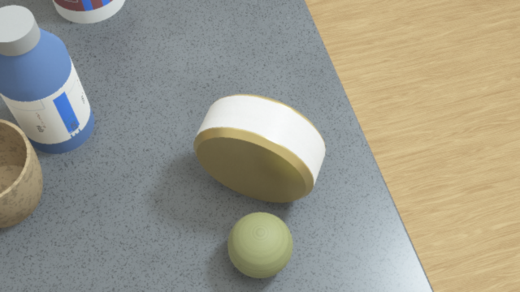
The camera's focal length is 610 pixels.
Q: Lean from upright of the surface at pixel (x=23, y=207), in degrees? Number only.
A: 8
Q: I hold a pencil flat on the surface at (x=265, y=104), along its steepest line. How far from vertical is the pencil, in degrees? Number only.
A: 89
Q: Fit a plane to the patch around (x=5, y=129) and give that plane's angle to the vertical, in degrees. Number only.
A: 1
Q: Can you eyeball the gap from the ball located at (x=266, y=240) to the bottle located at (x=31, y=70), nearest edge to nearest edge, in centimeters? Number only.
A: 14.0
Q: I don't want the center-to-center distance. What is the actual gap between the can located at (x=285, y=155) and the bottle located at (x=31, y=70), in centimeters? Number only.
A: 9.2
